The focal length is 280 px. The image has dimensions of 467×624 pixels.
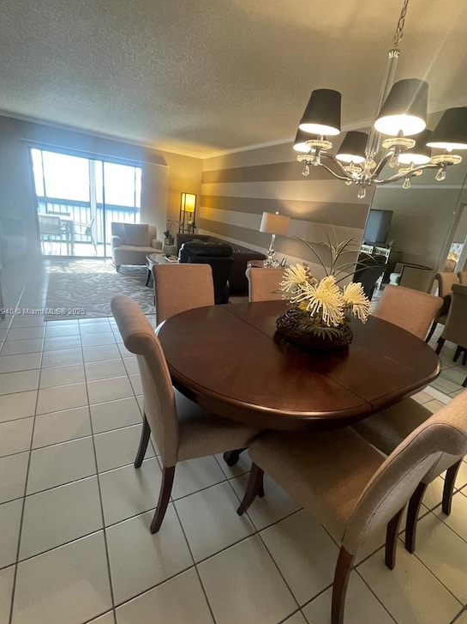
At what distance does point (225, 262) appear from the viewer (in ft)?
11.5

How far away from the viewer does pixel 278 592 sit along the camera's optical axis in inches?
42.2

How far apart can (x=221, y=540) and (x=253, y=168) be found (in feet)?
16.5

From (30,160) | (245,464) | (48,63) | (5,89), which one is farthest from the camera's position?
(30,160)

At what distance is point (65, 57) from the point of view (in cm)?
256

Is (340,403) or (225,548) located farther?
(225,548)

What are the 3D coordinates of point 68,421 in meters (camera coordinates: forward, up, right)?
(1.80, -0.68, -1.03)

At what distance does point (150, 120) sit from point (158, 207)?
2310 mm

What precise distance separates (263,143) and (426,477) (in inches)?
192

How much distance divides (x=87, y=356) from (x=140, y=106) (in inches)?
128

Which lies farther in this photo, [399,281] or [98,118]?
[98,118]

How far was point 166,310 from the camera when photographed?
6.41 feet

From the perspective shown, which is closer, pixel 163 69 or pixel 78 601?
pixel 78 601

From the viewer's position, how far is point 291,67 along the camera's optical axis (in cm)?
215

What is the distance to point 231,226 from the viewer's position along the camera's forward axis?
18.4 ft

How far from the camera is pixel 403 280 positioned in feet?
9.06

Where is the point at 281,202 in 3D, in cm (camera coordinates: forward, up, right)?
(416, 165, 74)

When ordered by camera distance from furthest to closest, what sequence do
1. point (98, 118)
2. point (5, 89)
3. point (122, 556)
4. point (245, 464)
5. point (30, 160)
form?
point (30, 160), point (98, 118), point (5, 89), point (245, 464), point (122, 556)

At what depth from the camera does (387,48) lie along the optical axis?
1.73 m

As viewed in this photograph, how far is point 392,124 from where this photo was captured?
1.20 meters

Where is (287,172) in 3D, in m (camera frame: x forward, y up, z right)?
(4.02, 2.05, 0.81)

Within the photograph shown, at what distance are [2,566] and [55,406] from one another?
3.04ft

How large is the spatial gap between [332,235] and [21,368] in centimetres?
330
